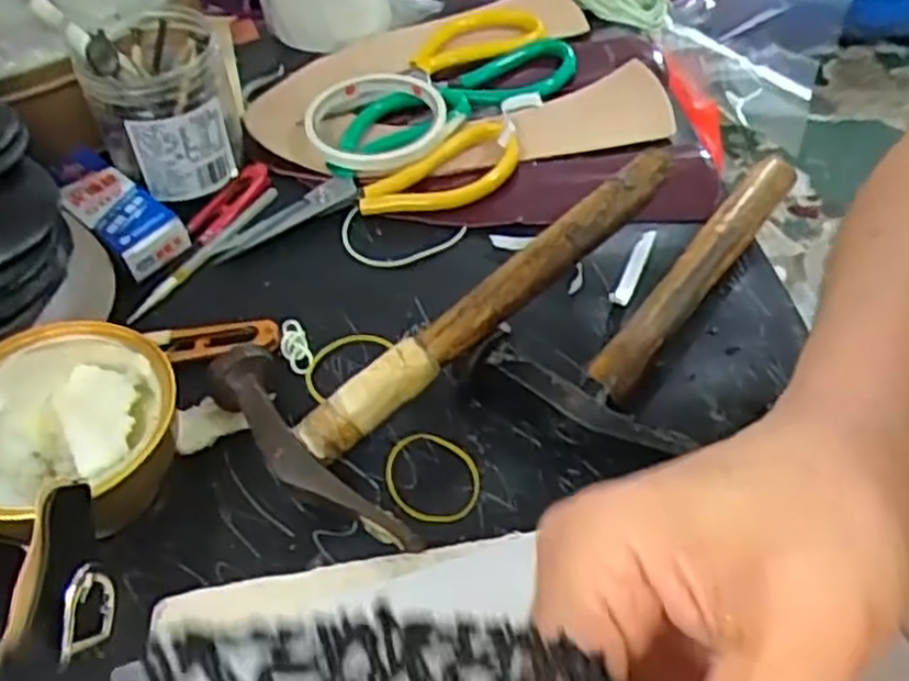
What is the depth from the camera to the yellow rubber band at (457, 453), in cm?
37.7
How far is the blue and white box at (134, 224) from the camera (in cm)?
47.9
